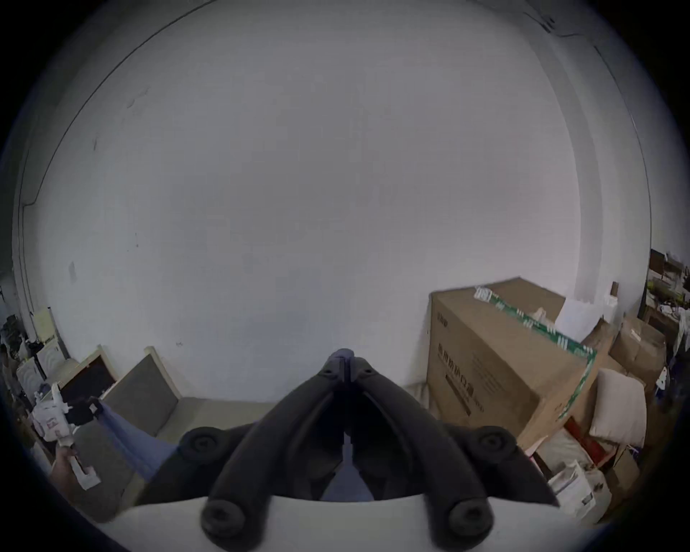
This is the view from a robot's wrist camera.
Measure how far point <169, 300> and point <311, 163> are from each other.
Options: 906mm | 626mm | 1897mm | 1311mm
Answer: 906mm
What distance separates point <169, 300> from the camera?
Options: 751mm | 353mm
Answer: 751mm
Can you see whether point <414, 358> or point <372, 112> is farther from the camera?
Options: point <414, 358> | point <372, 112>
Answer: point <414, 358>
